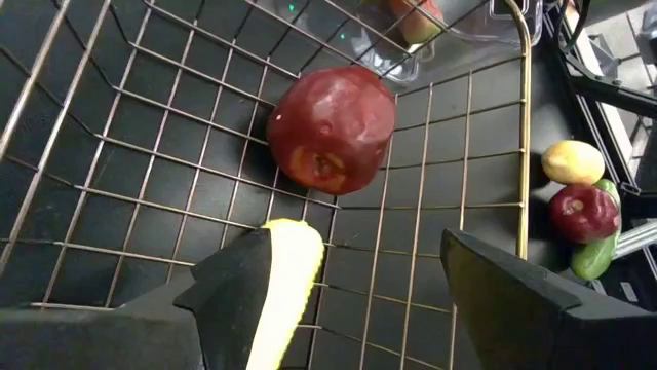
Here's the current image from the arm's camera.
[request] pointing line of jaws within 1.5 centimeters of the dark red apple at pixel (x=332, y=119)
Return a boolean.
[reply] False
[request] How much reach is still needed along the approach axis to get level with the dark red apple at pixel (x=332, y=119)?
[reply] 75 millimeters
